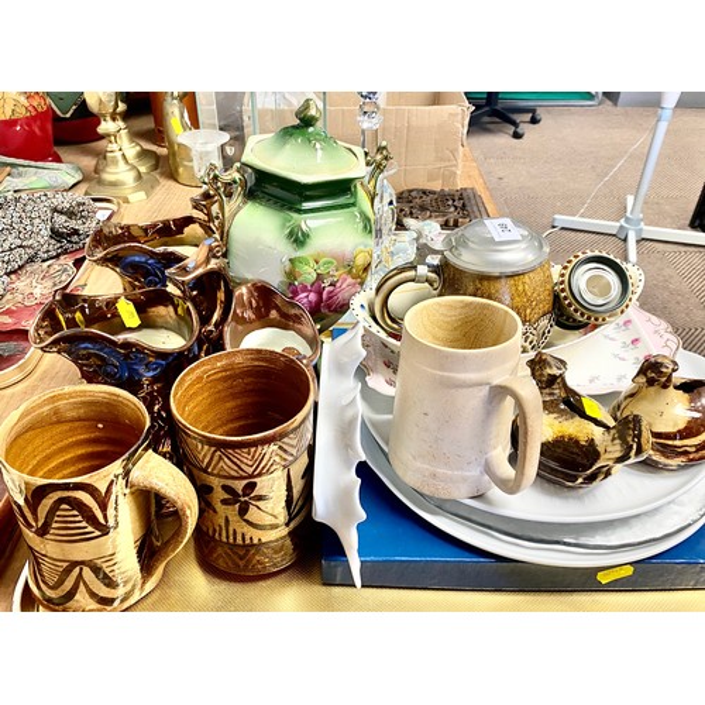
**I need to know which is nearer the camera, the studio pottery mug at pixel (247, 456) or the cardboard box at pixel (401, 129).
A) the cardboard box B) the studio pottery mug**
B

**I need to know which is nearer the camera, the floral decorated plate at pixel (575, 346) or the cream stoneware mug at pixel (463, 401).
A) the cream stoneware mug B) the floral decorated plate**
A

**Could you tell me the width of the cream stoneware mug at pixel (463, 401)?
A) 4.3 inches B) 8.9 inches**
A

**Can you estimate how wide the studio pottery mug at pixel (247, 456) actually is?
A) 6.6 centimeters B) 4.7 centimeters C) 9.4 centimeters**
C

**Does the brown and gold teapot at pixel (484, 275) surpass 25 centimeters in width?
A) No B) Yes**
A

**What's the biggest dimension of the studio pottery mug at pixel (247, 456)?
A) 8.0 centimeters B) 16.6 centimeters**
B

